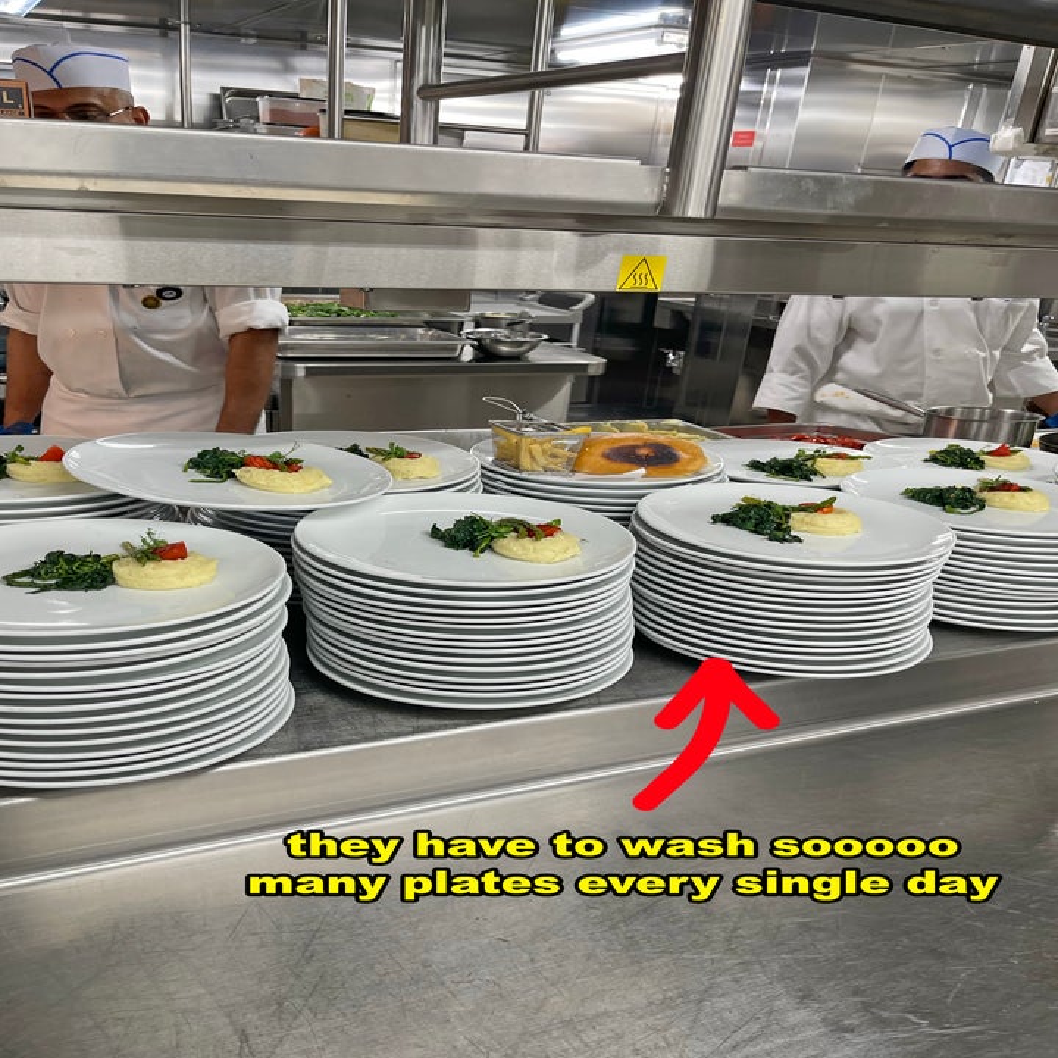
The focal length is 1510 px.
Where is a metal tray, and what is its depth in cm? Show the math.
Pixel: (371, 343)
Endpoints: (279, 343), (465, 344)
Apparent size = sqrt((465 - 279)^2 + (344 - 343)^2) = 186 px
Actual size: about 40.7 cm
Distance from the camera = focal length * actual size / apparent size = 1510 * 40.7 / 186 = 330.4 cm
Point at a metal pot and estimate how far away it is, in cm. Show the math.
Pixel: (967, 420)
Endpoints: (845, 387), (1035, 432)
Apparent size = sqrt((1035 - 845)^2 + (432 - 387)^2) = 195 px
Actual size: about 30.8 cm
Distance from the camera = focal length * actual size / apparent size = 1510 * 30.8 / 195 = 238.5 cm
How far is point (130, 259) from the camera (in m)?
1.302
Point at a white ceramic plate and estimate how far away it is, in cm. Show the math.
Pixel: (454, 594)
Endpoints: (301, 576), (622, 582)
Apparent size = sqrt((622 - 301)^2 + (582 - 576)^2) = 321 px
Actual size: about 30.5 cm
Distance from the camera = focal length * actual size / apparent size = 1510 * 30.5 / 321 = 143.5 cm
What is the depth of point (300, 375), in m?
3.170
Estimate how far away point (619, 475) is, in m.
1.808
